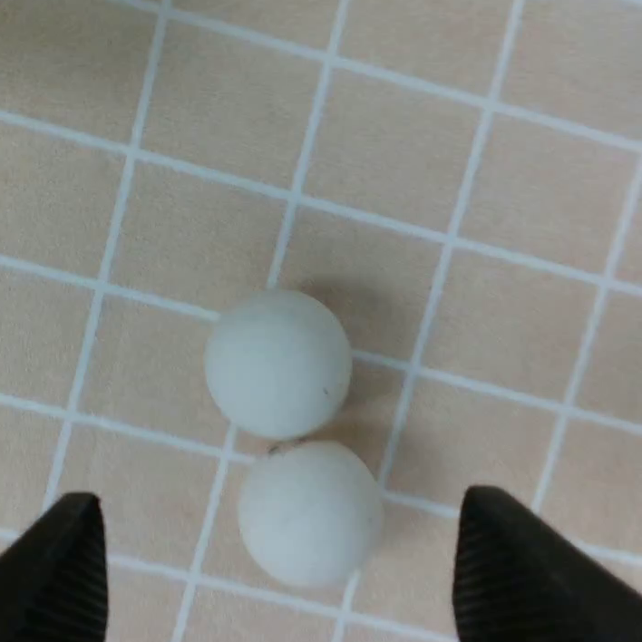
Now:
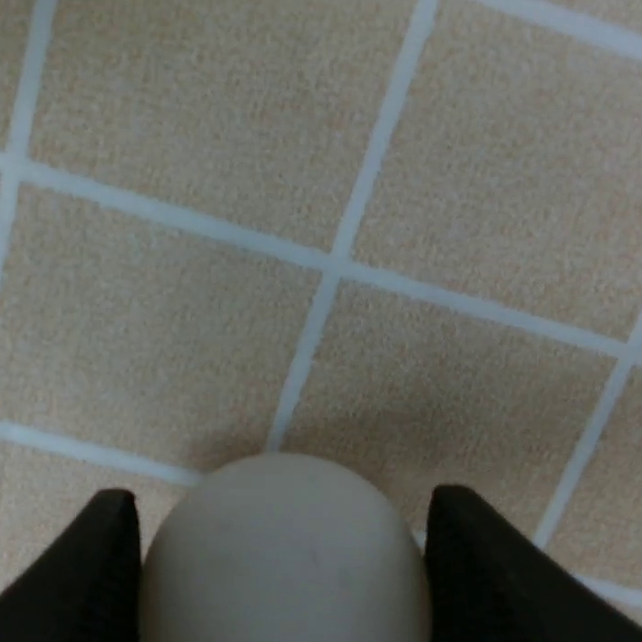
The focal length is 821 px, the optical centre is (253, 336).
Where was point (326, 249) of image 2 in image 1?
[291, 186]
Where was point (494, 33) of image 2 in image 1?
[366, 76]
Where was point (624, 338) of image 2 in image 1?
[450, 231]
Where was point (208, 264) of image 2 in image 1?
[231, 196]
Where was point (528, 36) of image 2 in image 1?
[383, 77]
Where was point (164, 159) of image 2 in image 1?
[208, 142]
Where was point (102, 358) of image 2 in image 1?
[176, 249]
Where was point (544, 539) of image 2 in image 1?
[421, 351]
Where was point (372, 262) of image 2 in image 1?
[315, 193]
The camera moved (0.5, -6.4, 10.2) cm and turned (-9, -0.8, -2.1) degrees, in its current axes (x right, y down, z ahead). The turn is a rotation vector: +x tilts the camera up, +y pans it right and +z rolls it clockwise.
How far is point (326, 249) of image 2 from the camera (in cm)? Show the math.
Same point in image 1: (291, 186)
Lens distortion: small
With the camera's turn undone = (291, 186) rotated by (9, 0.8, 2.1) degrees = (313, 49)
Disparity in y = 49 − 249 = -200 px
Pixels from centre = 49 − 336 = -287 px
Depth = (focal length × move down − pixels from centre × move ahead) / disparity = (821 × (-6.4) − (-287) × 10.2) / (-200) = (-5254.4 − (-2927.4)) / (-200) = -2327 / (-200) = 11.6 cm
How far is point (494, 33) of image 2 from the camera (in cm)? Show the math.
Same point in image 1: (366, 76)
Lens distortion: small
With the camera's turn undone = (366, 76) rotated by (9, 0.8, 2.1) degrees = (398, -70)
Disparity in y = -70 − 33 = -103 px
Pixels from centre = -70 − 336 = -406 px
Depth = (focal length × move down − pixels from centre × move ahead) / disparity = (821 × (-6.4) − (-406) × 10.2) / (-103) = (-5254.4 − (-4141.2)) / (-103) = -1113.2 / (-103) = 10.8 cm
